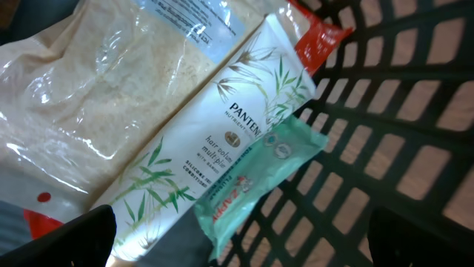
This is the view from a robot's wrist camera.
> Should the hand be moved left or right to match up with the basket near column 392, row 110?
right
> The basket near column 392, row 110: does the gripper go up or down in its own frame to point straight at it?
up
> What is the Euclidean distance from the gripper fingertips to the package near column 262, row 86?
10.6 cm
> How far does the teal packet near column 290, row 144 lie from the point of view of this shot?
19.2 cm
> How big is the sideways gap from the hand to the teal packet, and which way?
right: 4.3 cm
